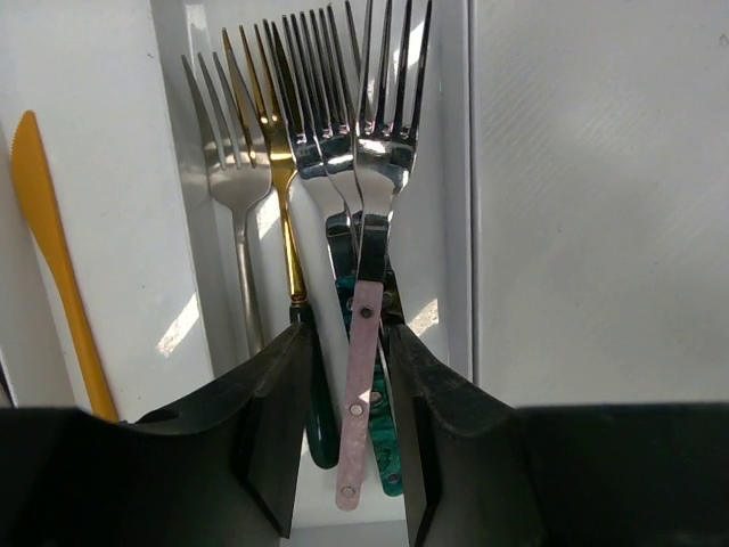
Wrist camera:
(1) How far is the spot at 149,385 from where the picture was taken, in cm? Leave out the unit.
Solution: 20.7
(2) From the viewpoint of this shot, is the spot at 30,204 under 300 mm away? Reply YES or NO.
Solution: YES.
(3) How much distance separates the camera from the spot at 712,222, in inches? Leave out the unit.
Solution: 8.0
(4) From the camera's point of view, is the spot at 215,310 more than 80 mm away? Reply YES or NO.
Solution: YES.
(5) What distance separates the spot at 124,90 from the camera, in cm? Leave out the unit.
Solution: 17.4
